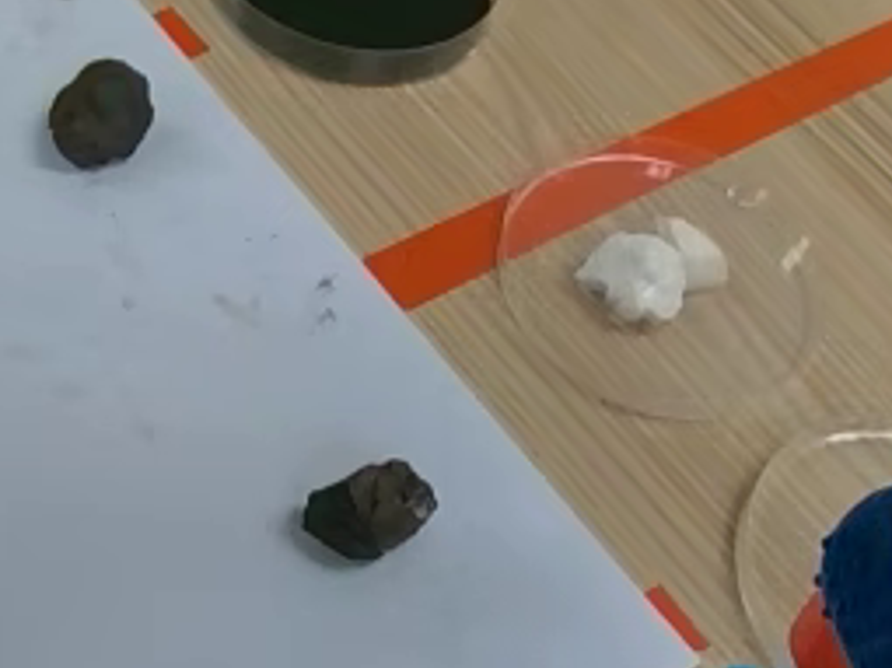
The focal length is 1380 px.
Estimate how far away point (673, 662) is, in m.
0.319
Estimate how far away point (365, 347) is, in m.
0.343
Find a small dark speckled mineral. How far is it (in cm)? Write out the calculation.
Position in the image: (376, 505)
Edge pixels: (317, 540), (429, 483)
Size in the image = sqrt((429 - 317)^2 + (540 - 483)^2) = 126 px
Real size: about 2.8 cm
Depth = focal length * real size / size in the image = 1380 * 2.8 / 126 = 30.7 cm
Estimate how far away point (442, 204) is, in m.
0.373
